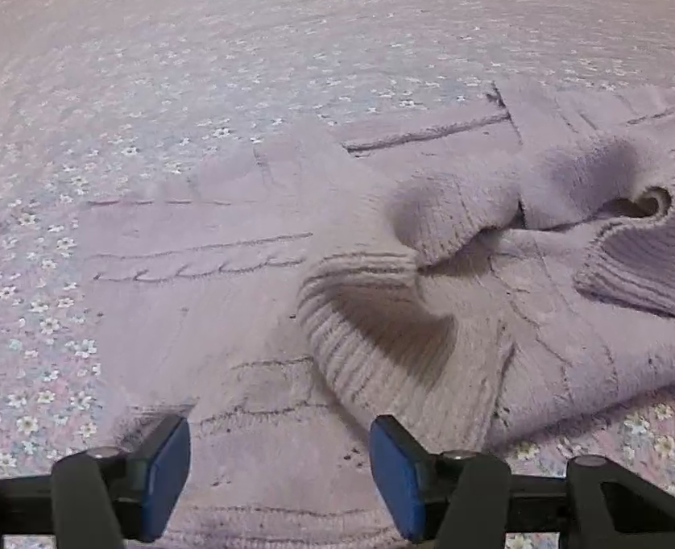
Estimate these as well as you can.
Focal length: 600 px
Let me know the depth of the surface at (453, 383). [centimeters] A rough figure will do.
Around 22 centimeters

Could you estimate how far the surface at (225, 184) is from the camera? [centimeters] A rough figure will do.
Around 38 centimeters

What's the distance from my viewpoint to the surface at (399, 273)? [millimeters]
Around 219 millimeters

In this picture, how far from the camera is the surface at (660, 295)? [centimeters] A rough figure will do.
Around 26 centimeters

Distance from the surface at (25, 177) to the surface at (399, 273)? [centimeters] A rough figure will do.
Around 33 centimeters

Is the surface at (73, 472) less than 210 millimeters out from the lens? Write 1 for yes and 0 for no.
1

